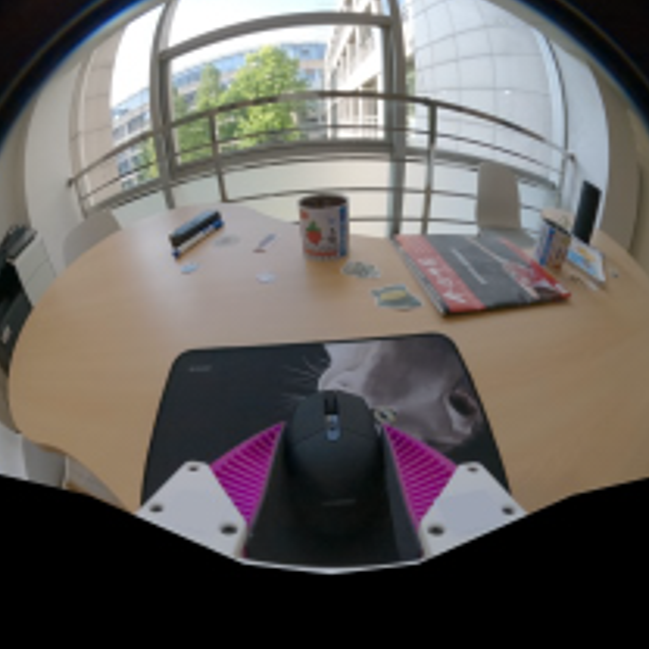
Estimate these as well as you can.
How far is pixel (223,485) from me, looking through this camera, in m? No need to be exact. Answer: 0.09 m
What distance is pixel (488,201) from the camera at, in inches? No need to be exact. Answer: 44 in
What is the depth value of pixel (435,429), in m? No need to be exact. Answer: 0.20 m
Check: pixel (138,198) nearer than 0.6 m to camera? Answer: no
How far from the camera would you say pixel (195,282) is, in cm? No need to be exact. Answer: 38 cm
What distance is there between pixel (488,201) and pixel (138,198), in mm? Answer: 2240 mm
